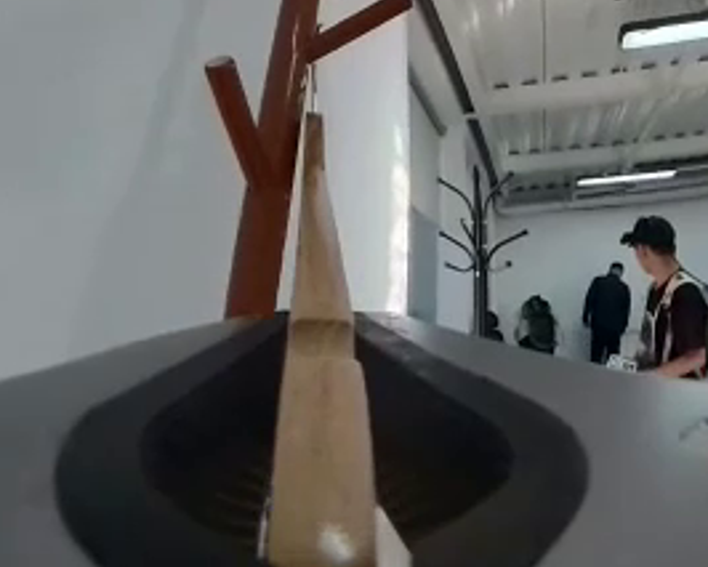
Query: From the rack at pixel (x=286, y=113), how far is the surface at (x=387, y=166)? In meters, please. Format: JSON
Result: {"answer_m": 1.09}
Query: Which is nearer to the camera, would you say: the rack at pixel (x=286, y=113) or the surface at (x=653, y=78)? Format: JSON
Result: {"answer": "rack at pixel (x=286, y=113)"}
Query: What distance separates the surface at (x=395, y=166) from the camera? In meters, please. Format: JSON
Result: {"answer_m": 1.38}
Query: I need to know which is nearer the camera, the surface at (x=211, y=286) or the surface at (x=568, y=161). Format: JSON
Result: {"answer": "surface at (x=211, y=286)"}
Query: How far is the surface at (x=387, y=166) from where the picture was taken? In meters, please. Format: JSON
Result: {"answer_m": 1.30}
Query: Work out how far the surface at (x=653, y=150) is from the camera's viewpoint. In meters, please. Format: JSON
Result: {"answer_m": 3.58}
Query: Along the viewing direction, how far away is the surface at (x=67, y=230)? In meters, please. Format: JSON
Result: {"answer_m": 0.38}
